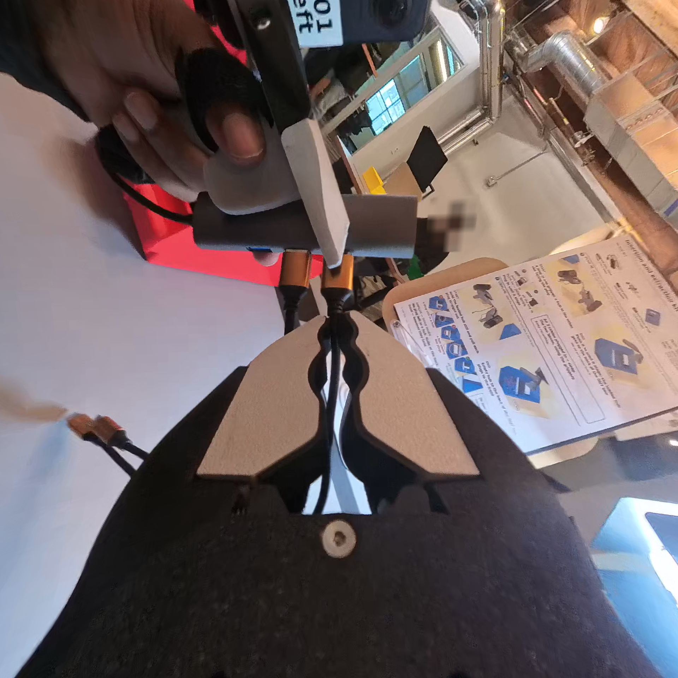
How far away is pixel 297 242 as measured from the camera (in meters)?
0.133

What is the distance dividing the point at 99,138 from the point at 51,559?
246 millimetres

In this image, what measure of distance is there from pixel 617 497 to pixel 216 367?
4919mm

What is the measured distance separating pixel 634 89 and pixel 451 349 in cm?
359.1

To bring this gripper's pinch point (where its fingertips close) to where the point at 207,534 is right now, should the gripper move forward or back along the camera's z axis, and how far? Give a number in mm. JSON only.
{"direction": "back", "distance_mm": 94}

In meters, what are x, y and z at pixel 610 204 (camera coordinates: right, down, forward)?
(3.355, -1.663, 3.521)

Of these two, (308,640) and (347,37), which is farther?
(347,37)

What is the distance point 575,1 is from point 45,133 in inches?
221.55

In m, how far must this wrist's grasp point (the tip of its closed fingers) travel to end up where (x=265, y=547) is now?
0.106

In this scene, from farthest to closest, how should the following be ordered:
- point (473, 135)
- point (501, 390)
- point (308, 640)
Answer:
point (473, 135)
point (501, 390)
point (308, 640)

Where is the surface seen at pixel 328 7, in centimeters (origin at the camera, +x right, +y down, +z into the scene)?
(-0.6, -17.8, 15.3)

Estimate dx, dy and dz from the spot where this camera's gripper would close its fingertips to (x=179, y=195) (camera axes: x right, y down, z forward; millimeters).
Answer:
(-91, -74, 19)

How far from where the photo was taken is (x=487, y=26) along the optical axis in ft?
10.607

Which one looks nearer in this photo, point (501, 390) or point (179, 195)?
point (179, 195)

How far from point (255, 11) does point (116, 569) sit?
0.557 feet

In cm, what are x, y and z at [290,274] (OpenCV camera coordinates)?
(-2.3, -3.1, 13.4)

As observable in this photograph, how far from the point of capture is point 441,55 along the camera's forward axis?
4.502 m

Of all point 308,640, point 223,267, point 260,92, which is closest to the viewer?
point 308,640

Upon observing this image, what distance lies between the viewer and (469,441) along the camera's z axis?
0.232 ft

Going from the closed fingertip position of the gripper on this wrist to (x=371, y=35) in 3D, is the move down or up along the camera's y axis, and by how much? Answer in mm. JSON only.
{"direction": "up", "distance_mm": 168}

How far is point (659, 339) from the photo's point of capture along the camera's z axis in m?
0.443

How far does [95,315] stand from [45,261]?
0.178 ft

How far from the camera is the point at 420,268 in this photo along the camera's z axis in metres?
2.151

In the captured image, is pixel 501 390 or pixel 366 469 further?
pixel 501 390

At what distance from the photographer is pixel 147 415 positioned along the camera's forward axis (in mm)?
253

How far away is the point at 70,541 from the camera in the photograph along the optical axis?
0.602 feet

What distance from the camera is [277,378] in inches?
3.57
